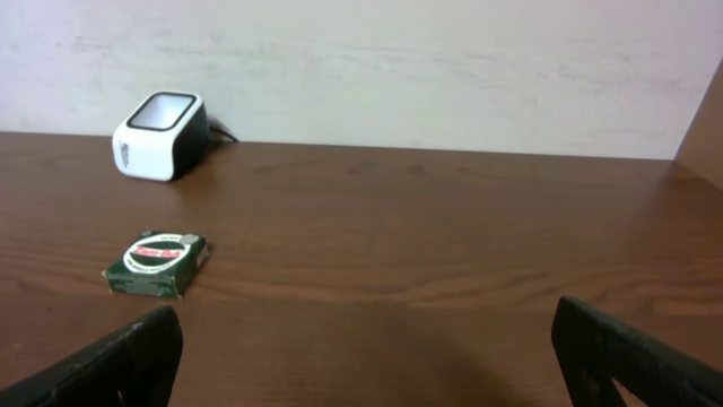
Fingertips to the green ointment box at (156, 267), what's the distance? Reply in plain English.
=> Measured at the fingertips, my distance to the green ointment box is 28.1cm.
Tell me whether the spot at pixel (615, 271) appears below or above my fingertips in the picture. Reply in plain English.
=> The spot at pixel (615, 271) appears above the fingertips in the picture.
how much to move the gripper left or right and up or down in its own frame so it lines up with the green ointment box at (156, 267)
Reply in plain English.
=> To line the gripper up with the green ointment box at (156, 267) in its own frame, it should move 17.5cm left and 11.1cm down.
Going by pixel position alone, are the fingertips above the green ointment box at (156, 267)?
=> No.
